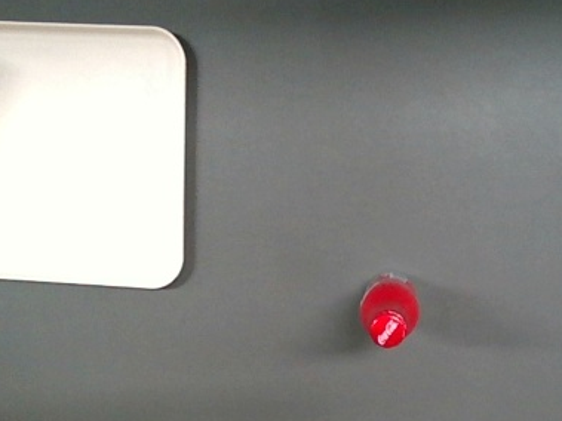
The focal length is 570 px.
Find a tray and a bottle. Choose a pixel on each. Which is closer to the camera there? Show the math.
Tray: at (52, 177), depth ≈ 59.5 cm
Bottle: at (389, 309), depth ≈ 47.5 cm
Comparison: 47.5 < 59.5
Closer to the camera: bottle
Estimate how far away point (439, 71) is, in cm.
56.7
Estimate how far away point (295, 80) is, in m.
0.578
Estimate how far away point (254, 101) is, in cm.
58.2
